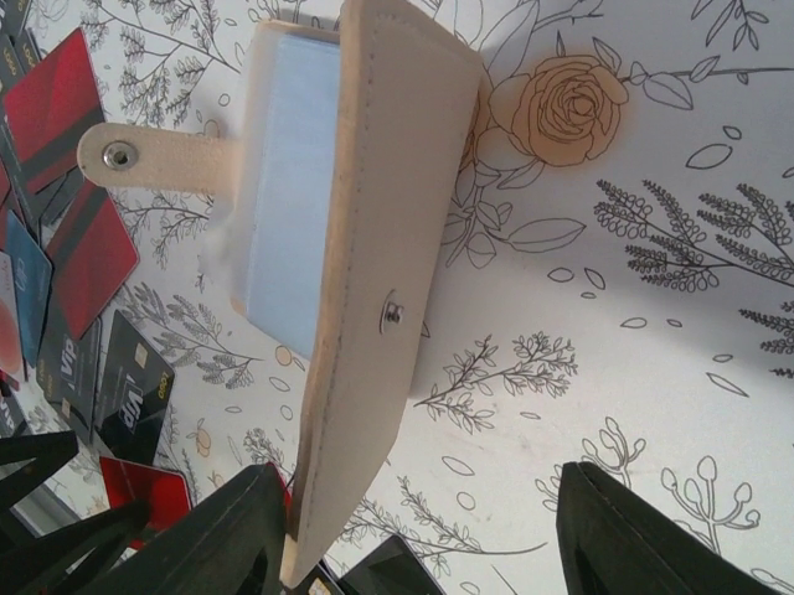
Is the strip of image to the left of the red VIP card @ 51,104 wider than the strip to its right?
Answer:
no
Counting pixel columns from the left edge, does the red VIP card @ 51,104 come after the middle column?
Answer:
no
